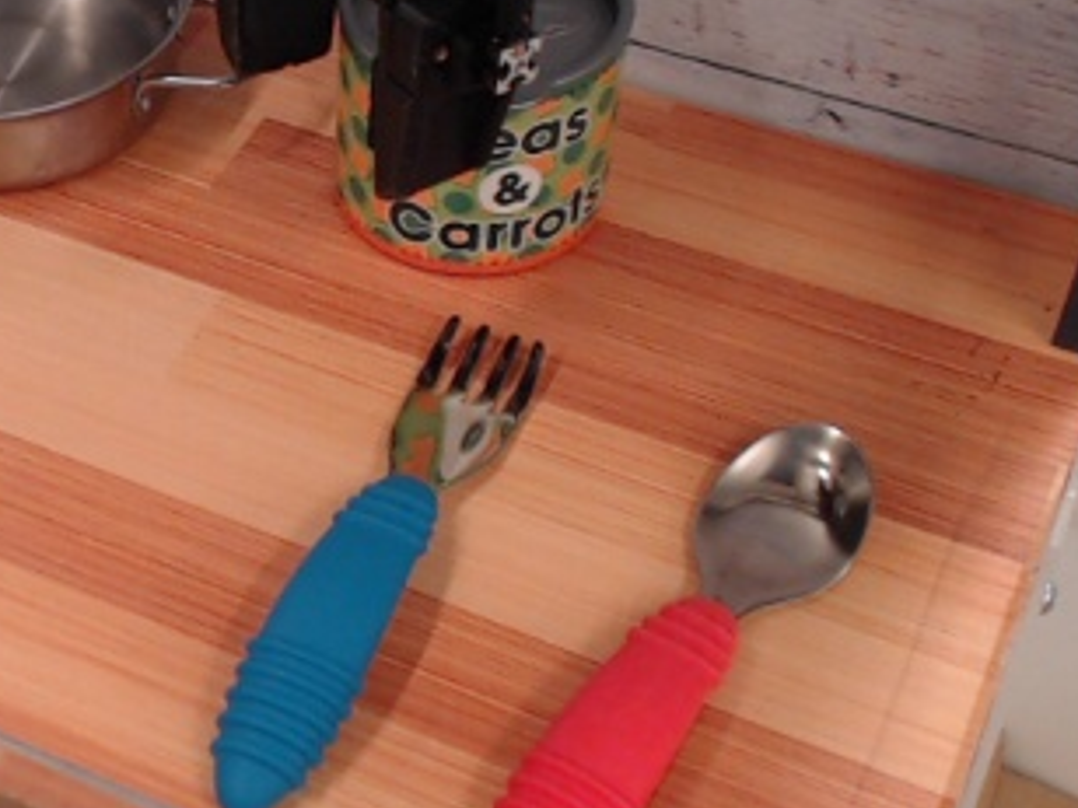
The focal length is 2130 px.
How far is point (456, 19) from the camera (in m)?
0.410
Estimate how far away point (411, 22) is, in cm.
41.0
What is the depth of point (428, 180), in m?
0.447
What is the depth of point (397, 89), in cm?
42.3
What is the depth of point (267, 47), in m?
0.483
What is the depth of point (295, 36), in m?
0.486
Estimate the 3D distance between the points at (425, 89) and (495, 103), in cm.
2.7
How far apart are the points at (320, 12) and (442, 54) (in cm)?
7.8
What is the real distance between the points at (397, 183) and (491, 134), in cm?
2.3
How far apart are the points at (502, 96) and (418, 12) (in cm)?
3.5
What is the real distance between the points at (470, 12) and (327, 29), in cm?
8.3
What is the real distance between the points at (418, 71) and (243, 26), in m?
0.071
